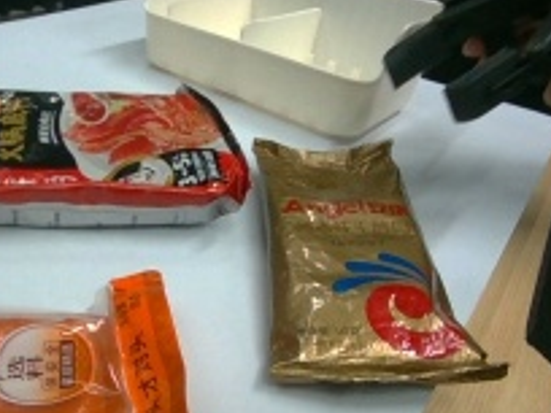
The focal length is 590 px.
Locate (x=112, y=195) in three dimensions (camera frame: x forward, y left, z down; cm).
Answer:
(29.4, 8.4, -0.6)

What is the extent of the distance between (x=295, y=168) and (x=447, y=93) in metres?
0.09

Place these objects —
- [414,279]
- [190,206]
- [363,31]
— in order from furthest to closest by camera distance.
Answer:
[363,31]
[190,206]
[414,279]

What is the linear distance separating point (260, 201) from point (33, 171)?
0.14 meters

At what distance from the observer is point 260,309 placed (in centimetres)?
28.0

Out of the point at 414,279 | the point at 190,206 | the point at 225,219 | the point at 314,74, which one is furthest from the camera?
the point at 314,74

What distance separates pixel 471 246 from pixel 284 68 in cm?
18.5

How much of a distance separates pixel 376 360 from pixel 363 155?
0.16 meters

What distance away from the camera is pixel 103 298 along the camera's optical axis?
237mm

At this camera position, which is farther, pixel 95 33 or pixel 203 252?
pixel 95 33

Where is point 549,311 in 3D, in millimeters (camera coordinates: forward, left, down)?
(90, -39, 15)

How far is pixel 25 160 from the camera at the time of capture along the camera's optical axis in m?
0.32

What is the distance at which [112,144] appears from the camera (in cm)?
33.6

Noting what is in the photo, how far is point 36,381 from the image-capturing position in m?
0.19

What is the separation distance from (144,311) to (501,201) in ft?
0.95

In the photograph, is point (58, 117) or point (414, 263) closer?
point (414, 263)

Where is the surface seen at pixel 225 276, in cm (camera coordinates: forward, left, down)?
(29.4, 2.6, 3.5)

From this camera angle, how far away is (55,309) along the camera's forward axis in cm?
25.1

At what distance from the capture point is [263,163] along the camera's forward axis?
1.182 ft

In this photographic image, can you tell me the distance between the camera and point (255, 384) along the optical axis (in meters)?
0.24

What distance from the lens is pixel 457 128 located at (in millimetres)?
530
